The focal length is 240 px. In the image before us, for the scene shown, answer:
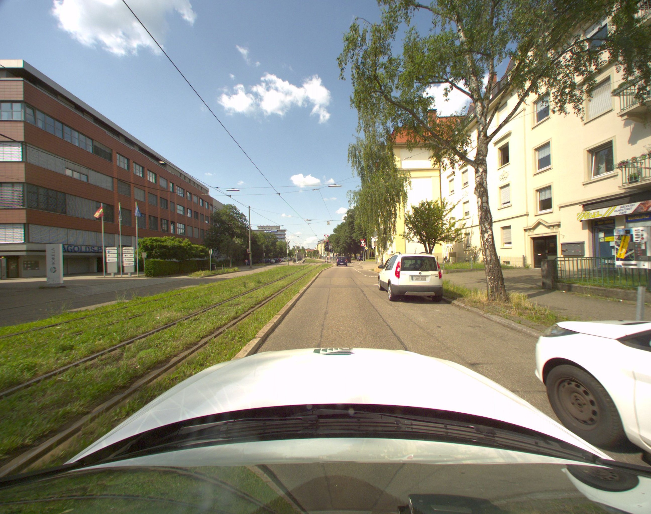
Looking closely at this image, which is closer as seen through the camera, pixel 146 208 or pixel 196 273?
pixel 196 273

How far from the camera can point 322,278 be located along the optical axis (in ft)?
54.7

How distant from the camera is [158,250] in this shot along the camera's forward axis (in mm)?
24382

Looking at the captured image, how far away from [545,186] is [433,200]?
9.89 m

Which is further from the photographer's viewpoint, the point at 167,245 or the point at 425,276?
the point at 167,245

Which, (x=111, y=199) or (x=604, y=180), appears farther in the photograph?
(x=111, y=199)

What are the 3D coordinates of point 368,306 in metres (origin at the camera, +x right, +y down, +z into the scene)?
(1.16, 1.51, 7.38)

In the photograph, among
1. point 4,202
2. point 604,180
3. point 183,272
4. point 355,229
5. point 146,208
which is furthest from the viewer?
point 355,229

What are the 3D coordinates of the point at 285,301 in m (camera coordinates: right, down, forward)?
(-1.47, 1.49, 7.99)

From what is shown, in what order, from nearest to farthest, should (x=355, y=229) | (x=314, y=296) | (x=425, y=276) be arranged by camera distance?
(x=425, y=276), (x=314, y=296), (x=355, y=229)

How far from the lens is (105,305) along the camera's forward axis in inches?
381

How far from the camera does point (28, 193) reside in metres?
25.7

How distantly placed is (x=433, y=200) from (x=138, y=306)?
82.4ft

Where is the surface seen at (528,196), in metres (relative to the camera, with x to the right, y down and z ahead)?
(13.97, -4.11, 17.18)

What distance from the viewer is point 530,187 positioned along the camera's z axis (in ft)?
55.9

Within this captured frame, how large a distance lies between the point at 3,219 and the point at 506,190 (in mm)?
48226

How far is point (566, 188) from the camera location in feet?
46.8

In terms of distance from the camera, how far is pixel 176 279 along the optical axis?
22.0 meters

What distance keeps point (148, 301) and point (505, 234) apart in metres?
24.0

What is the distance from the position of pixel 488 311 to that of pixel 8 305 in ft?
60.4

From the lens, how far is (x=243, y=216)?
55.5 metres

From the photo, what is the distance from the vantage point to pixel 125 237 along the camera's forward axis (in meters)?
39.2

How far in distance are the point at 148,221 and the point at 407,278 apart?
52.1 metres
